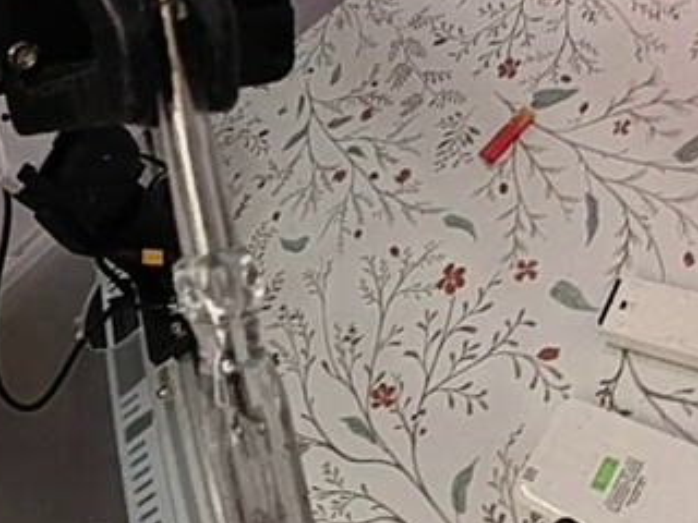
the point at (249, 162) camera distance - 61cm
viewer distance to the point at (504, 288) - 40cm
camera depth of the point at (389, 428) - 39cm
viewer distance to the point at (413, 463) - 37cm
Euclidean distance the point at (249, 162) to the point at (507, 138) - 24cm
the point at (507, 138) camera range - 45cm
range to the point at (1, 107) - 44cm
